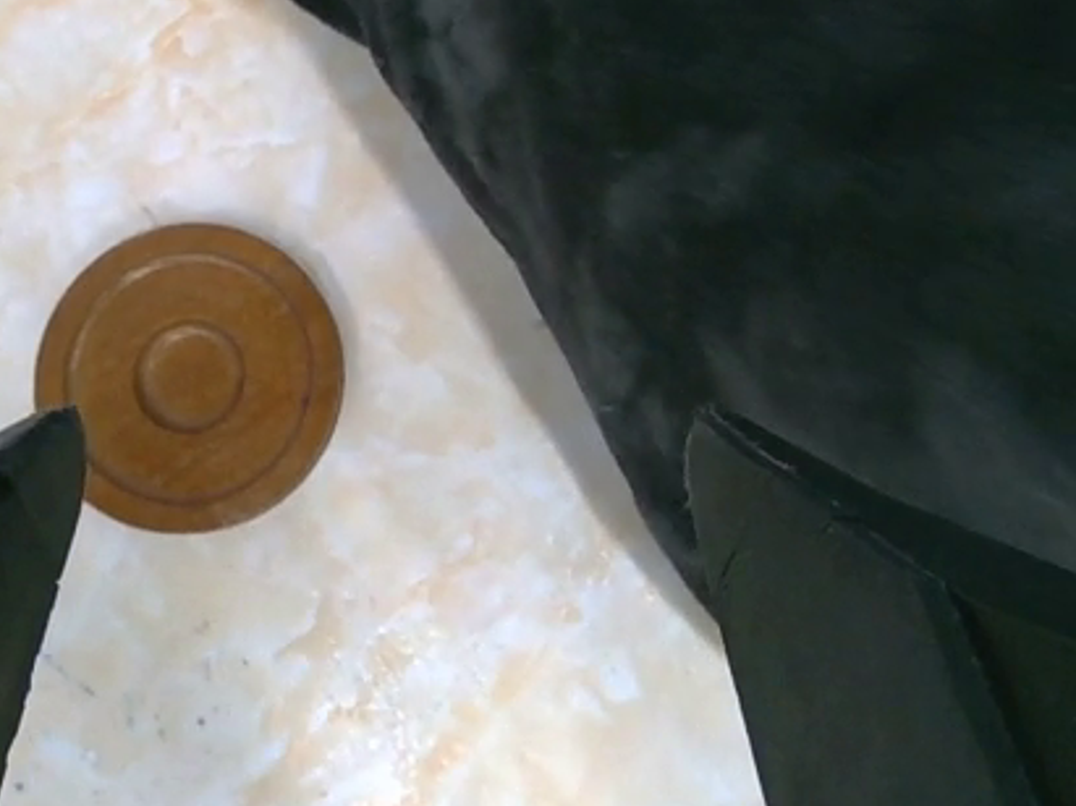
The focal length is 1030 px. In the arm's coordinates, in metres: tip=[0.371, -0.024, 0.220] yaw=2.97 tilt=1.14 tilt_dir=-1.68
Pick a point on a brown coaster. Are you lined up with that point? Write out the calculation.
Brown coaster: pixel (192, 346)
Spot straight below the gripper: (463, 517)
Offset right in the picture ≈ -0.094 m
Offset up in the picture ≈ 0.059 m
Picture right, in the arm's axes = (cos(yaw), sin(yaw)) = (cos(2.97), sin(2.97)) = (-0.985, 0.171)
Picture up, in the arm's axes = (-sin(yaw), cos(yaw)) = (-0.171, -0.985)
Move = offset right × picture right + offset up × picture up = -0.094 × (-0.985, 0.171) + 0.059 × (-0.171, -0.985) = (0.083, -0.074) m
Goal = tip + move = (0.371, -0.024) + (0.083, -0.074) = (0.454, -0.098) m
Length of the move = √(0.083² + (-0.074)²) = 0.111 m
Lined up (within 0.02 m)? 0.111 ≥ 0.02, so no
